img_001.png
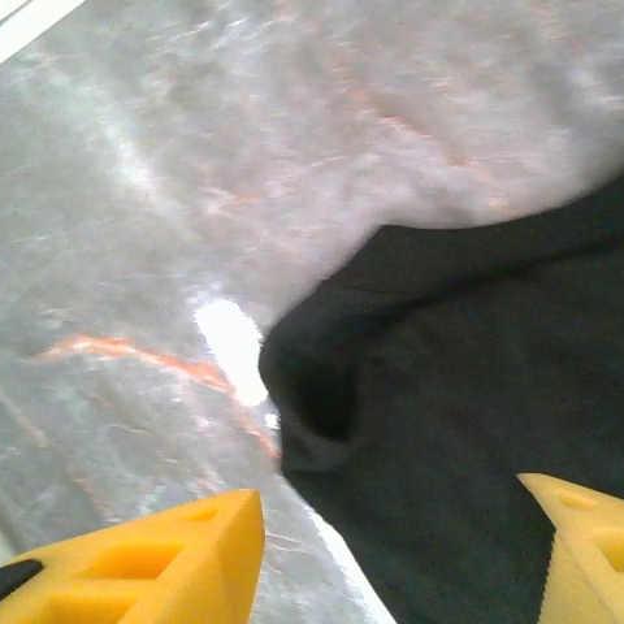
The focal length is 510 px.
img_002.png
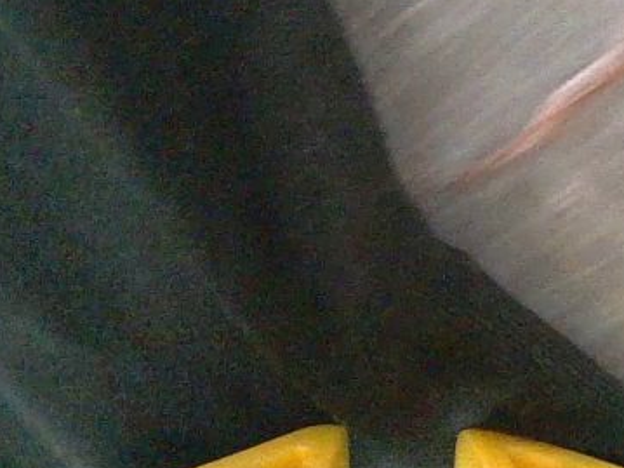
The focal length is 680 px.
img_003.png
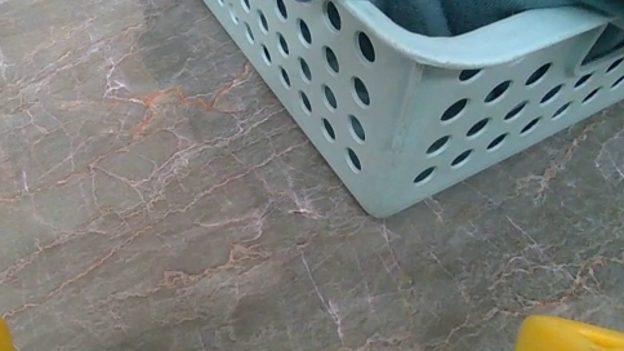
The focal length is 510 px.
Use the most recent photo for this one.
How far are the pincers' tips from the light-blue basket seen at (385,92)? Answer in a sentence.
It measures 67 mm.
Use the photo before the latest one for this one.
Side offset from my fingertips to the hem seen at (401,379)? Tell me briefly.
Something like 1 mm left.
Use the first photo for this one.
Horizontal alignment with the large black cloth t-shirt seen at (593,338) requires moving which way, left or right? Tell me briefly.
Hmm, right.
